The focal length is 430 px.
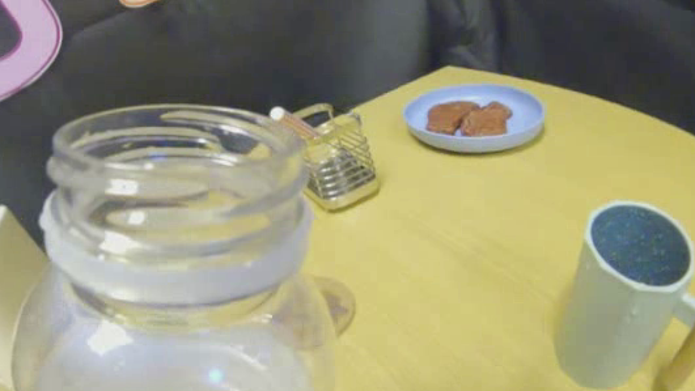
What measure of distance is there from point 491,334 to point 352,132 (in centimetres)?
27.6

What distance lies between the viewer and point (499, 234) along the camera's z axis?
1.313ft

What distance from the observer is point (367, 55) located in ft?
2.805

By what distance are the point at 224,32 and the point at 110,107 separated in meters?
0.254

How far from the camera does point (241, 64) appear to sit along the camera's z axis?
0.728 metres

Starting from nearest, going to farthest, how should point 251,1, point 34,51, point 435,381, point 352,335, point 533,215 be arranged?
point 435,381, point 352,335, point 533,215, point 34,51, point 251,1

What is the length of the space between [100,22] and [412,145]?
0.534m

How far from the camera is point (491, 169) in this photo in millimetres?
514

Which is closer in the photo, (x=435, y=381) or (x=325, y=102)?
(x=435, y=381)

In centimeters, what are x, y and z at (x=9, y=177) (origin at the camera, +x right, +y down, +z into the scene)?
(-55.3, -6.0, 56.1)

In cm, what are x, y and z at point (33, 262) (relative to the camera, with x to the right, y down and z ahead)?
(-33.4, 7.5, 36.7)

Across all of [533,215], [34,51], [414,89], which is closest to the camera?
[533,215]

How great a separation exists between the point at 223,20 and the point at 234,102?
0.581 feet

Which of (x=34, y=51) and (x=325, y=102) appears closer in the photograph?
(x=34, y=51)

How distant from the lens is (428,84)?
2.737 ft

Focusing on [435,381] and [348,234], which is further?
[348,234]

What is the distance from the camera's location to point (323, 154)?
463mm

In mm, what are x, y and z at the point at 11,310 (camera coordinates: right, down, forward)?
(-293, 112, 281)

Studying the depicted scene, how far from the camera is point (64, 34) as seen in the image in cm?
54.9

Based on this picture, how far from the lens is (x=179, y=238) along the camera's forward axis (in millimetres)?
58

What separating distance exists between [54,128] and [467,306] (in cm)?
67.2

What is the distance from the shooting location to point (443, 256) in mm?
388

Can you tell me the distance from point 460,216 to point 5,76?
27.38 inches
